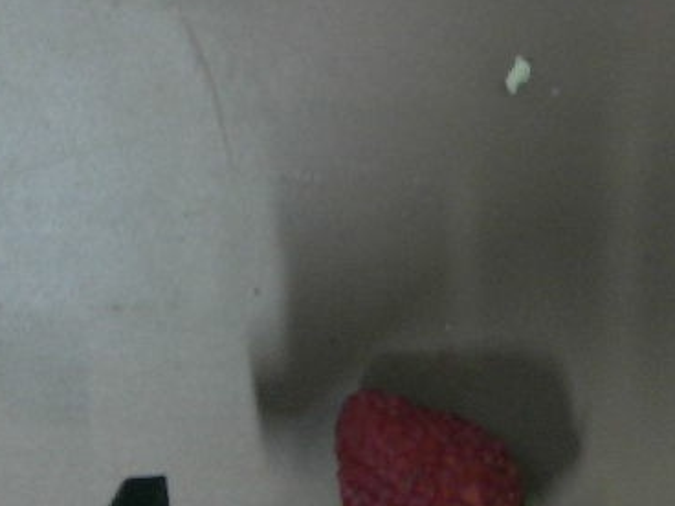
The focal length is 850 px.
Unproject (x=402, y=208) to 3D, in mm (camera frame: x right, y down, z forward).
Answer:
(11, -8, 147)

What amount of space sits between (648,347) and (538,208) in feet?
0.111

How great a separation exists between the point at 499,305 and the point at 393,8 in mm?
56

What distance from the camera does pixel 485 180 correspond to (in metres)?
0.144

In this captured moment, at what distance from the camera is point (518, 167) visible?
0.468ft

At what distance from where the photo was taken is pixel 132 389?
167 millimetres

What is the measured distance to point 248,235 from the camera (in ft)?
0.499

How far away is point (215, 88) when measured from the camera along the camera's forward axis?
142 mm

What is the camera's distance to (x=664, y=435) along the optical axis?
0.525ft

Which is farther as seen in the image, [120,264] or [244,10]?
[120,264]

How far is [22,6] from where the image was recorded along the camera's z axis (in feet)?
0.458

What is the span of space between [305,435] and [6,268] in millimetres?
64

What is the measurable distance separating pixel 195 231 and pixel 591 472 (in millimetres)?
88

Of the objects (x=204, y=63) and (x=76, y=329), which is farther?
(x=76, y=329)

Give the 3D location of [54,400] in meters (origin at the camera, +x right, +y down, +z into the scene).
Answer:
(-0.055, 0.028, 0.169)

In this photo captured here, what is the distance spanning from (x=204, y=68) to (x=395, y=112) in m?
0.033

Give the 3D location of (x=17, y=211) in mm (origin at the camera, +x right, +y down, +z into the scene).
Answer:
(-57, -8, 154)

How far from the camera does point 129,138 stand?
147mm

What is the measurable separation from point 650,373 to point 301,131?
0.077m

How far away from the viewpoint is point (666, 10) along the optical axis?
0.427 ft
